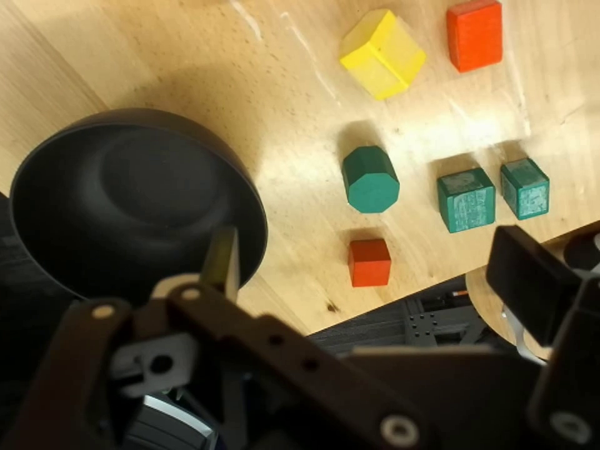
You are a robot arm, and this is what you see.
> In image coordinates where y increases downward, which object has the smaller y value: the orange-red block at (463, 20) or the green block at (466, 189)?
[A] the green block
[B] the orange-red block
[B]
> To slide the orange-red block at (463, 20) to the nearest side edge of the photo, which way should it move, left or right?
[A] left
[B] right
[B]
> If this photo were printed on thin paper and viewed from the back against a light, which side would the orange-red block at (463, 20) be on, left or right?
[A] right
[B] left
[B]
